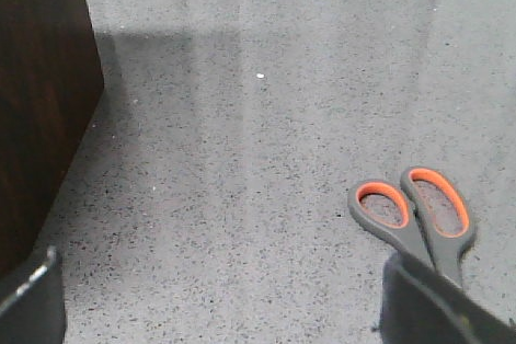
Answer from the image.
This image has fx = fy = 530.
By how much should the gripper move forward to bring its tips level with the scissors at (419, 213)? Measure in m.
About 0.221 m.
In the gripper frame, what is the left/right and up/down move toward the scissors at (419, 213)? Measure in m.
You'd move 0.129 m to the right and 0.100 m down.
